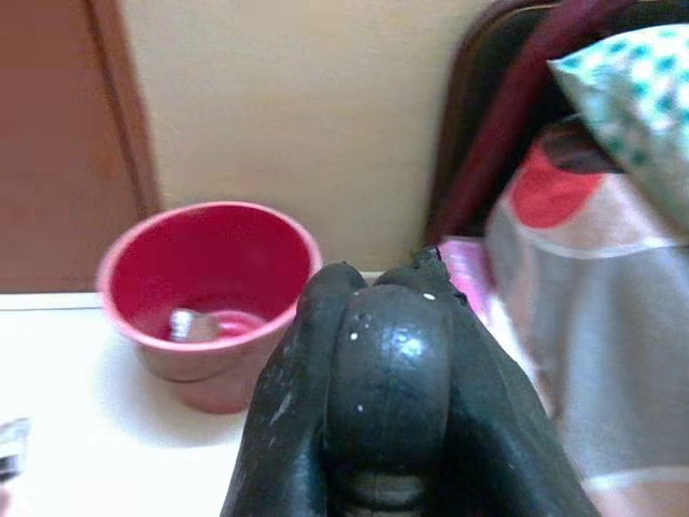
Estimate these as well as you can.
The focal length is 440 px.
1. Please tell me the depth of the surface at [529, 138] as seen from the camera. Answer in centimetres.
54.4 cm
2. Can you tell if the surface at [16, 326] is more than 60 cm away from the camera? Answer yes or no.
yes
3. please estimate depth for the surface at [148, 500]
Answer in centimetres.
67.3 cm
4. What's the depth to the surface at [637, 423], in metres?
0.372 m
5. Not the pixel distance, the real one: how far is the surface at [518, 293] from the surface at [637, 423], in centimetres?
19.2 cm
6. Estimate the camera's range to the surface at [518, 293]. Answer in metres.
0.535 m
